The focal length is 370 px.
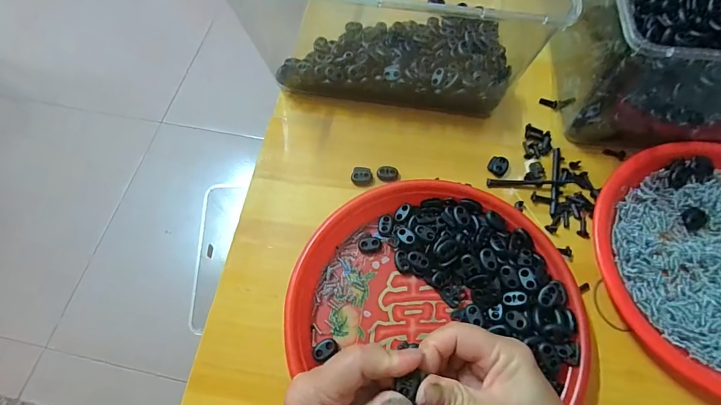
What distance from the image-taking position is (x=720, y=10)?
0.355 metres

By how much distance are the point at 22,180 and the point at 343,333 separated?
1.755 meters

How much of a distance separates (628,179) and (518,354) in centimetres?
23.1

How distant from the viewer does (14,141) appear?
1.428 metres

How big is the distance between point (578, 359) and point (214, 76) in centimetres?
118.1

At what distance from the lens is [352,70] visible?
15.18 inches

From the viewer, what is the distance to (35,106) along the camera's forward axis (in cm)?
149.6

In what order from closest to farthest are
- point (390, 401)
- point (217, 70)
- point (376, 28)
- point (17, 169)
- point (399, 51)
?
point (390, 401) < point (399, 51) < point (376, 28) < point (217, 70) < point (17, 169)

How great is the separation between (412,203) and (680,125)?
269mm

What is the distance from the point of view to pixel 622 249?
1.084 feet

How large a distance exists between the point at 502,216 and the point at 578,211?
8.4cm

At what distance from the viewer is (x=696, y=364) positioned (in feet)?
0.969

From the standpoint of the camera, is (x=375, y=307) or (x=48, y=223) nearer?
(x=375, y=307)

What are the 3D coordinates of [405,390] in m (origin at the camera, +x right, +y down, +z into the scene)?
(0.027, 0.113, 0.223)

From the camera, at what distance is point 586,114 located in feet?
1.198

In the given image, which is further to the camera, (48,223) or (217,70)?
(48,223)

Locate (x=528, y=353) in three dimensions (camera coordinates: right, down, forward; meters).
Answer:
(0.103, 0.093, 0.229)

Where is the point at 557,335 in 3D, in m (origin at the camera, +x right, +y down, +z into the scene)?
(0.151, 0.102, 0.287)

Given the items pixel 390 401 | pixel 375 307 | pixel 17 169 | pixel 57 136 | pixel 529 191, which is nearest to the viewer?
pixel 390 401

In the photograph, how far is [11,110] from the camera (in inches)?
55.06

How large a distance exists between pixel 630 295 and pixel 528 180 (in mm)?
132

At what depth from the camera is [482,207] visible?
0.341 meters

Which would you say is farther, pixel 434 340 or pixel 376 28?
pixel 376 28
